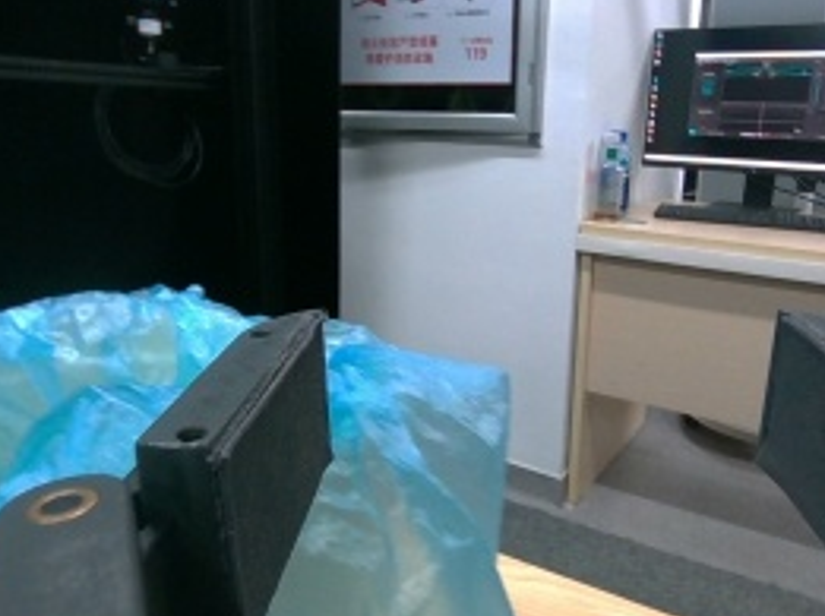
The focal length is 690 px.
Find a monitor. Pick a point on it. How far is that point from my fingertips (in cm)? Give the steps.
Where the fingertips would meet: pixel (542, 349), depth ≈ 11.2 cm
Monitor: pixel (776, 96), depth ≈ 167.0 cm
Ahead = object depth − fingertip depth = 167.0 − 11.2 = 155.8 cm
Right of the fingertips ≈ 69.4 cm
Down from the fingertips ≈ -52.7 cm
Straight-line distance = √(ahead² + right² + down²) = √(155.8² + 69.4² + (-52.7)²) = 178.5 cm
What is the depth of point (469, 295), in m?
1.76
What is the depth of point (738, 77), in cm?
170.9
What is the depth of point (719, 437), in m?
2.13
